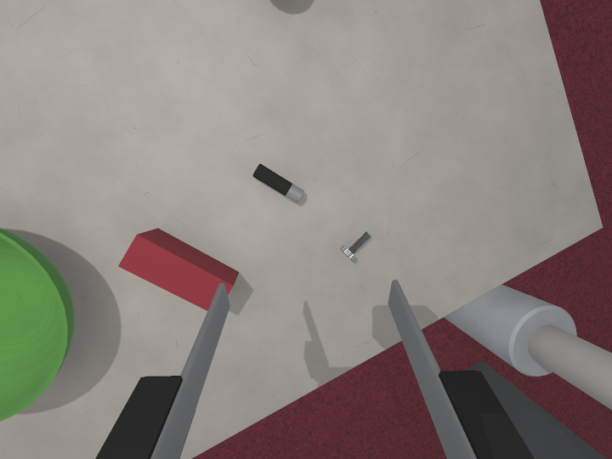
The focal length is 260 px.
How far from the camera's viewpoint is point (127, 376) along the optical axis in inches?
10.46

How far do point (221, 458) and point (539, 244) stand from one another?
151.5 centimetres

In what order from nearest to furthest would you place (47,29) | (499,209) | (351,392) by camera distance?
(47,29) → (499,209) → (351,392)

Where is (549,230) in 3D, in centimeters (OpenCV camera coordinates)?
(28.8, 0.2, 30.7)

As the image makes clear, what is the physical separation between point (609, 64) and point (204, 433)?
1.993 metres

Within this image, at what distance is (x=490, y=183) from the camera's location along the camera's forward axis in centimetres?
28.9

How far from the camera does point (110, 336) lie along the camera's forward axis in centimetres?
25.8

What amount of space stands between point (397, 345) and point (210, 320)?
132.6cm

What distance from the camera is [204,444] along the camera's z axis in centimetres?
28.7

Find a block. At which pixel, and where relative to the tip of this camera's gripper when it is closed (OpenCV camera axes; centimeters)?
[177, 267], offset (-10.9, 0.0, 9.0)

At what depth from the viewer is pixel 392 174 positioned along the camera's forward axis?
0.273 m

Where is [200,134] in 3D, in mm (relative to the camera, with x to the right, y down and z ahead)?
(-99, -89, 244)

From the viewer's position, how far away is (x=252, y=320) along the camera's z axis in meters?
0.275

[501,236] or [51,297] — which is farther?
[501,236]

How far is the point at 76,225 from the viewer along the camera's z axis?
0.241 meters

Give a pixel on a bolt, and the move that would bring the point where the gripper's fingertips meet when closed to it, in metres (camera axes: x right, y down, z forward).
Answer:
(355, 246), offset (0.050, -0.014, 0.137)

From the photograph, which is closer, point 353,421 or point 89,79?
point 89,79

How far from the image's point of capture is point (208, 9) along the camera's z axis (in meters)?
0.231

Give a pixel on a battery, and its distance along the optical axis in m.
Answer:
(278, 183), 0.245 m

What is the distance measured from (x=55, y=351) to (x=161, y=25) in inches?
12.02
